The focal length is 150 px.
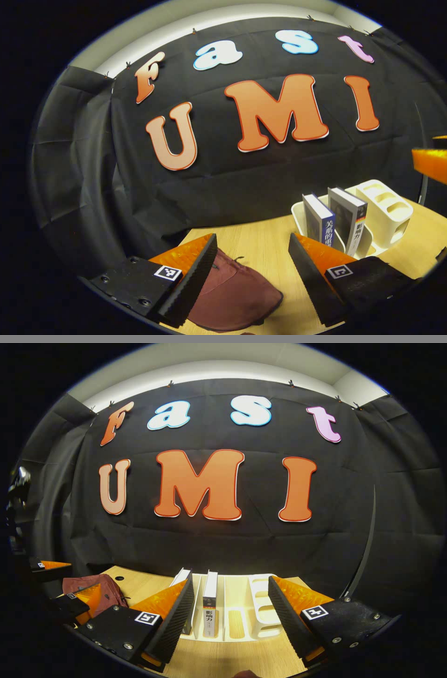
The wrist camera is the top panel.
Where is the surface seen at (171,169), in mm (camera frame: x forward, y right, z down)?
(700, -257, 9)

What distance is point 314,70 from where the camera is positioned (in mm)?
399

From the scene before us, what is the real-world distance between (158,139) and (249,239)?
65.9cm

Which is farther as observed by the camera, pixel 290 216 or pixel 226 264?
pixel 290 216

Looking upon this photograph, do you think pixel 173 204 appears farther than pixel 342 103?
Yes

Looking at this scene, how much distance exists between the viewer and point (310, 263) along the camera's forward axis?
0.237 feet

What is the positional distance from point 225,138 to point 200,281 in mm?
539

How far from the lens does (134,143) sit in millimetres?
730

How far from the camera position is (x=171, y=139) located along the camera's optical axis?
0.658m

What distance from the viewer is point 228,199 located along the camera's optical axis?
64.9cm

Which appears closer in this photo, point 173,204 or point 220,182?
point 220,182

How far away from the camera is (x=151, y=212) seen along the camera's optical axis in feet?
2.501

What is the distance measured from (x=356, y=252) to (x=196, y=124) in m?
0.773

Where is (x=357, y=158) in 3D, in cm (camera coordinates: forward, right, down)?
(43.9, 55.2, -5.1)

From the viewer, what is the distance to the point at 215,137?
0.581 metres

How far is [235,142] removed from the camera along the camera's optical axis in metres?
0.563

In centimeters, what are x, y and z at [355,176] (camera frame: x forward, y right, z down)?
(47.3, 57.3, 4.1)

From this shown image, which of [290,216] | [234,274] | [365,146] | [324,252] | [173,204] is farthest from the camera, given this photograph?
[173,204]

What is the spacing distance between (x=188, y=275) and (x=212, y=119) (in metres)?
0.573

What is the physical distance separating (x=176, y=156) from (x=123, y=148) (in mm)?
385

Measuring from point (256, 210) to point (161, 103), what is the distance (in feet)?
2.410

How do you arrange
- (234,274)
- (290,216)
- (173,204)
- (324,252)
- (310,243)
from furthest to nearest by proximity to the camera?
1. (173,204)
2. (290,216)
3. (234,274)
4. (310,243)
5. (324,252)

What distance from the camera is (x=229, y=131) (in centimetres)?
55.8
